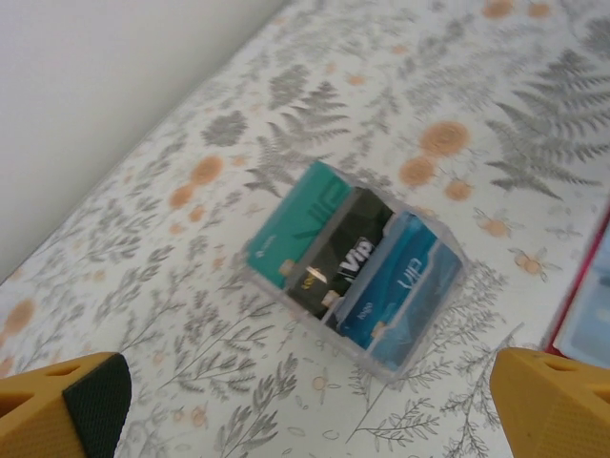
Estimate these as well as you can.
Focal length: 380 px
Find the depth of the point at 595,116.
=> 0.29 m
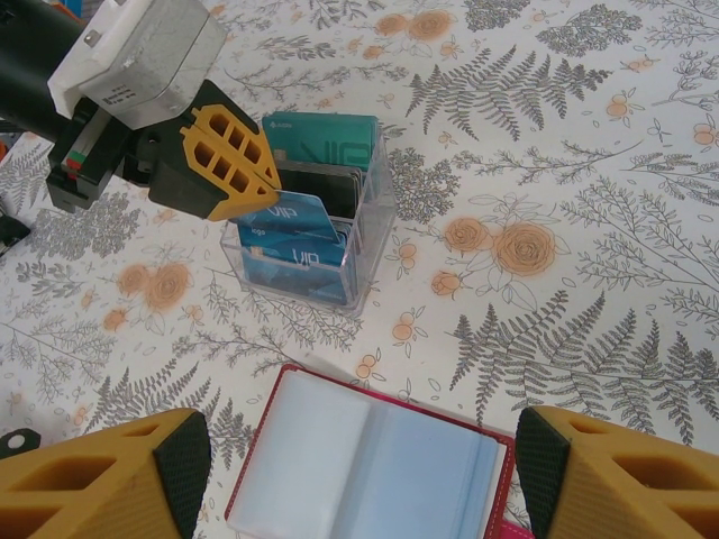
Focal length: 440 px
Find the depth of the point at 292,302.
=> 0.34 m
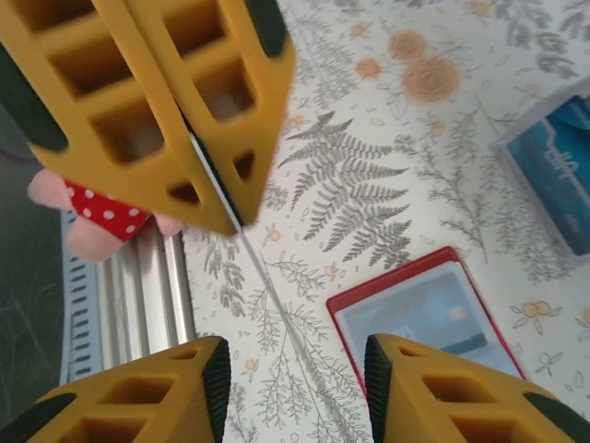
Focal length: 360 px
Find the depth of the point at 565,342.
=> 0.24 m
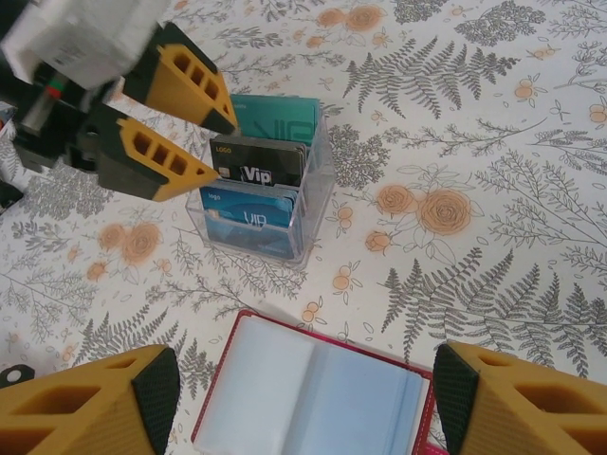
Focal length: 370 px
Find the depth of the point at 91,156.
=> 0.20 m
